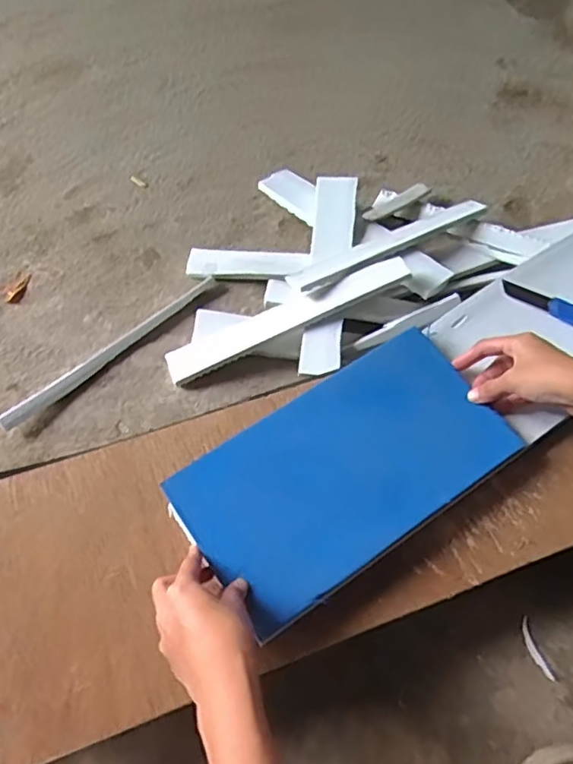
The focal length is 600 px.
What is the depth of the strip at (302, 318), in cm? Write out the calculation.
Endpoints: (168, 372), (405, 263)
Real size ≈ 28.6 cm
Size in the image = √((405 − 168)² + (372 − 263)²) = 261 px
Distance from the camera = focal length × real size ÷ size in the image = 600 × 28.6 ÷ 261 = 65.7 cm
